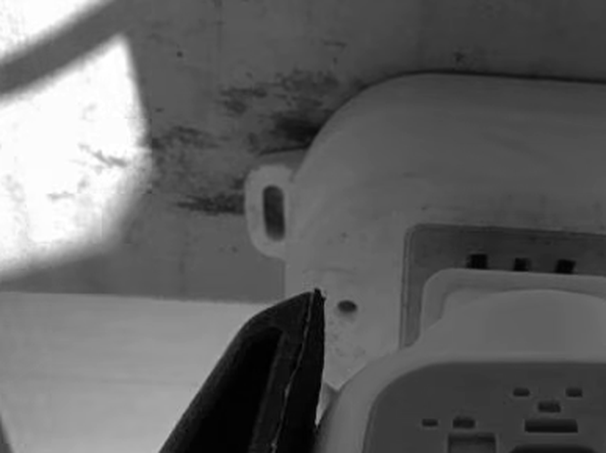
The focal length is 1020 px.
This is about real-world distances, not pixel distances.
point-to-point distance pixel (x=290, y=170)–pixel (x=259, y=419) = 0.075 meters
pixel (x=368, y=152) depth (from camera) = 0.143 meters
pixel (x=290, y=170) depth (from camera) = 0.166 meters
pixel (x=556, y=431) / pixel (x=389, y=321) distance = 0.058 meters
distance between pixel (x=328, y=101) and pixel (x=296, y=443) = 0.079 meters
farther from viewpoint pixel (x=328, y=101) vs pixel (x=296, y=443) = pixel (x=328, y=101)
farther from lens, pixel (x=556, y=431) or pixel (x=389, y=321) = pixel (x=389, y=321)
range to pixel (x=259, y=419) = 0.095 meters
